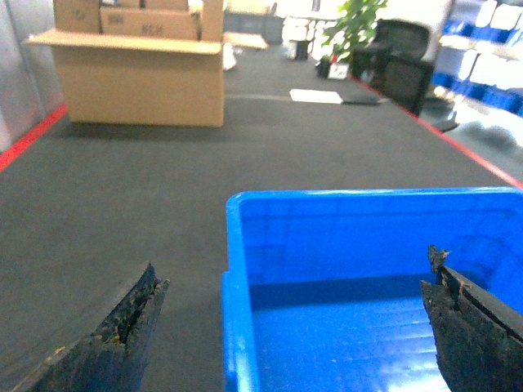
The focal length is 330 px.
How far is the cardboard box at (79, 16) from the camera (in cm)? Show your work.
Physical size ≈ 11.0 cm
Endpoints: (55, 16), (99, 16)
Size in the image = 99 − 55 = 44 px
Distance = focal length × physical size / size in the image = 330 × 11.0 / 44 = 82.5 cm
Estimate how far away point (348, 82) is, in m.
1.72
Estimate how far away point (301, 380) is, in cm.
38.2
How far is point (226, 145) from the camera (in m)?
0.92
